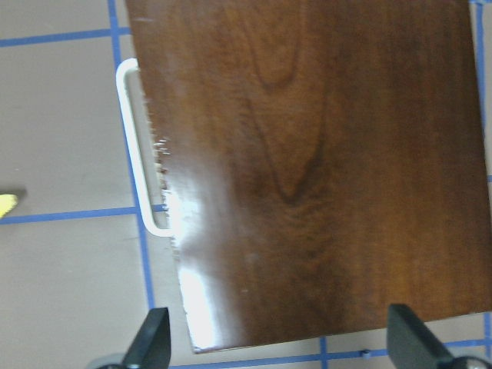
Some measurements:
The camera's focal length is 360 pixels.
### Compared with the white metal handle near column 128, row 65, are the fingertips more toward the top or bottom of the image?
bottom

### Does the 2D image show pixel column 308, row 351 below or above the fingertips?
below

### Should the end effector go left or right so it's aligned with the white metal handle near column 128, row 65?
left

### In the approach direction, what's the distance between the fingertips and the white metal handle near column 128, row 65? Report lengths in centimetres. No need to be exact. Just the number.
31

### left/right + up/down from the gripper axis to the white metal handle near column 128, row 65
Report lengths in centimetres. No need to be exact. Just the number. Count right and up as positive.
-17, 18

